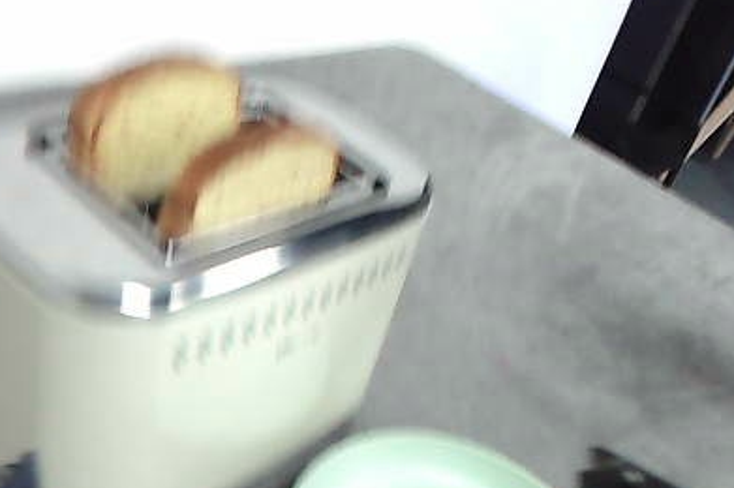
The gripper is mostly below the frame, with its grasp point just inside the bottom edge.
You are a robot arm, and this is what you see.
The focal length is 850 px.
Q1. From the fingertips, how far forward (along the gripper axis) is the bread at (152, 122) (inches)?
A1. 13

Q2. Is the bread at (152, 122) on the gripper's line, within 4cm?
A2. No

